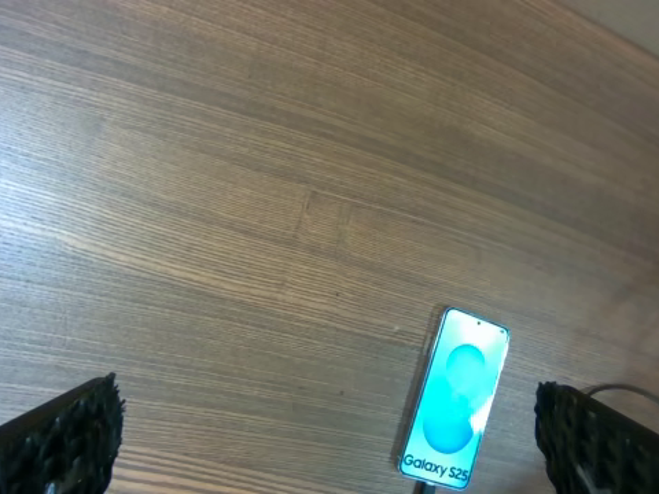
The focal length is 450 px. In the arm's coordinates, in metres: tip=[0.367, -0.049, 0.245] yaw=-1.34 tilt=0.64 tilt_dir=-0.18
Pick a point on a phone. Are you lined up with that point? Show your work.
Phone: pixel (468, 349)
Where the gripper would land if it went straight down: (237, 331)
Gap right in the image ≈ 0.201 m
Gap up in the image ≈ -0.016 m
Image right, in the arm's axes = (cos(yaw), sin(yaw)) = (cos(-1.34), sin(-1.34)) = (0.229, -0.973)
Image up, in the arm's axes = (-sin(yaw), cos(yaw)) = (0.973, 0.229)
Move = gap right × image right + gap up × image up = 0.201 × (0.229, -0.973) + (-0.016) × (0.973, 0.229) = (0.030, -0.199) m
New position = tip + move = (0.367, -0.049) + (0.030, -0.199) = (0.397, -0.248) m
Length of the move = √(0.030² + (-0.199)²) = 0.201 m
Lined up (within 0.02 m)? 0.201 ≥ 0.02, so no
